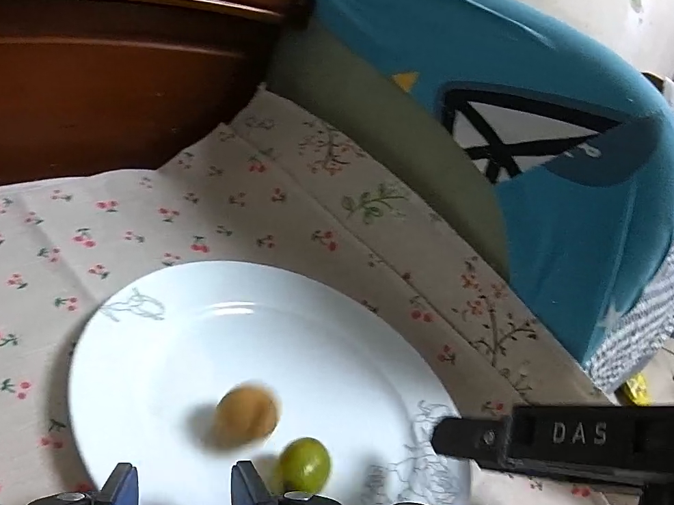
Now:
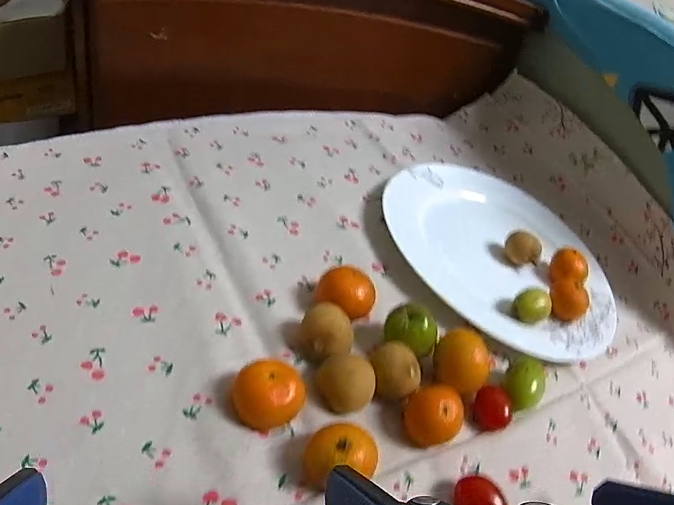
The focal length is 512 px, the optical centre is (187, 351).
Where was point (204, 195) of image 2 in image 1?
out of view
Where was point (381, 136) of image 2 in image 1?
[46, 215]
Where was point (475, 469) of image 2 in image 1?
out of view
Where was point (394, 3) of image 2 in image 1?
[69, 16]
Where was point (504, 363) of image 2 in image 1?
out of view
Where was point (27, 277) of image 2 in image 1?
out of view
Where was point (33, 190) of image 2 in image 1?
out of view
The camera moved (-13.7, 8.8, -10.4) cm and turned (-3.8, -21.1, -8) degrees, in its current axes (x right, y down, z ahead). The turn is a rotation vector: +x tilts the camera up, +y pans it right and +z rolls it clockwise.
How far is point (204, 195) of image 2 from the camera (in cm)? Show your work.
Match in image 1: out of view, so can't triangulate
Depth: about 33.8 cm
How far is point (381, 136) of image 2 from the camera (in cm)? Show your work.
Match in image 1: (46, 215)
Lens distortion: too large to triangulate
Depth: about 41.6 cm
